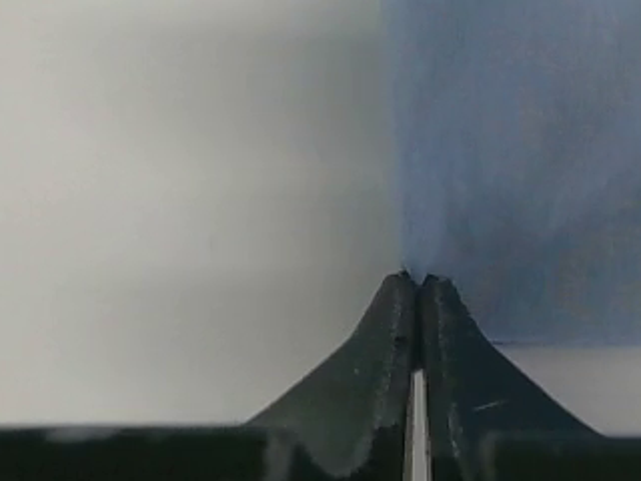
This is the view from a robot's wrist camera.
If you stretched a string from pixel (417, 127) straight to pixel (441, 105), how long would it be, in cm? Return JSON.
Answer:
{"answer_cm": 0.6}
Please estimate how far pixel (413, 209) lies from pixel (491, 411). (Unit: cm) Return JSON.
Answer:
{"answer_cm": 7.5}
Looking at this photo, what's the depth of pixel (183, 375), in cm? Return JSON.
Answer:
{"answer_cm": 16.2}
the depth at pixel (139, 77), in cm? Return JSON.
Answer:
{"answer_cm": 14.8}
